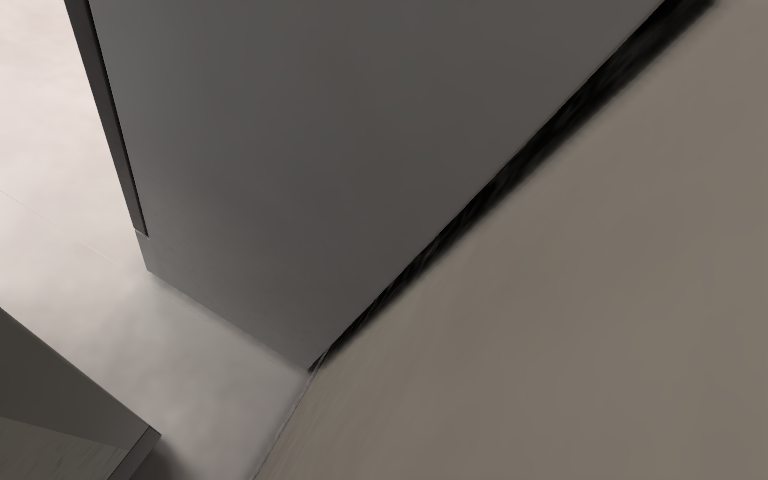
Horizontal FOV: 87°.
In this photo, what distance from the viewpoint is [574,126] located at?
415mm

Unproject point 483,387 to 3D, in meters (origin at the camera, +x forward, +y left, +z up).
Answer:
(0.264, -0.065, -0.096)

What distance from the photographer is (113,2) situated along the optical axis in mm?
532

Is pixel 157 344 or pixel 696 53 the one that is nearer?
pixel 696 53

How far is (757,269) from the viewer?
0.457 ft

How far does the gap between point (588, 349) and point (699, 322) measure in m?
0.05

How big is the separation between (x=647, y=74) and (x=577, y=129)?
0.08m

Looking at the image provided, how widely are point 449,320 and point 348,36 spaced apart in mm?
311

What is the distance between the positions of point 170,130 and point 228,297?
2.001 feet

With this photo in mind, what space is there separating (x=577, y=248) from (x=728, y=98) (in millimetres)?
108

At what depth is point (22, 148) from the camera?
142.2cm

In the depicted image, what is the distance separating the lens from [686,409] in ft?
0.43

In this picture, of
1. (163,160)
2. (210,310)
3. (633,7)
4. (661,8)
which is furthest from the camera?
(210,310)

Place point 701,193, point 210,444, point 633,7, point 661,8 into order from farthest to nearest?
point 210,444, point 661,8, point 633,7, point 701,193

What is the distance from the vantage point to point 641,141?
26.8 cm

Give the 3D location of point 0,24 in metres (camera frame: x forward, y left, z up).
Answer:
(1.617, 1.536, 0.863)

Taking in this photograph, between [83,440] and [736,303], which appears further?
[83,440]

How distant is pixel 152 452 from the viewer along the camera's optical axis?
1.16 metres

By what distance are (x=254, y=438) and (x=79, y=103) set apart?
1432mm

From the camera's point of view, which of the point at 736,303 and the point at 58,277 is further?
the point at 58,277

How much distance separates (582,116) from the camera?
411mm

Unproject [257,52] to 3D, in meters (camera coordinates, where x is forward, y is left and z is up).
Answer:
(0.488, 0.153, 0.227)

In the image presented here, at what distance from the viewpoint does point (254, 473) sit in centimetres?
116.2
